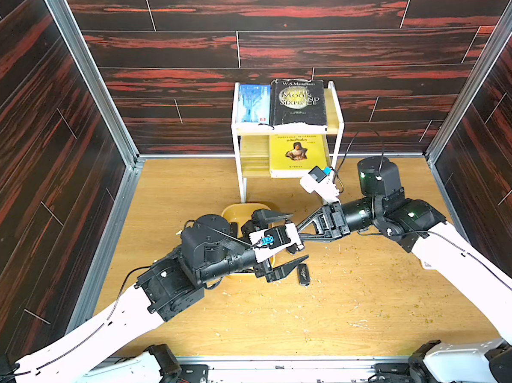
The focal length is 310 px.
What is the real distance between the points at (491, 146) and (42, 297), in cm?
129.8
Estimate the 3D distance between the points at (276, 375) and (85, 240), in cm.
68.7
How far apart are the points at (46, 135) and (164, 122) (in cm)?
40.7
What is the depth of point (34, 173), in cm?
73.5
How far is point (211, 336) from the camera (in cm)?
82.4
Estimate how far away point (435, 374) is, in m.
0.628
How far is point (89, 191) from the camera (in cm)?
98.8
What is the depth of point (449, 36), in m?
0.896
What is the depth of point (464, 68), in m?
0.981
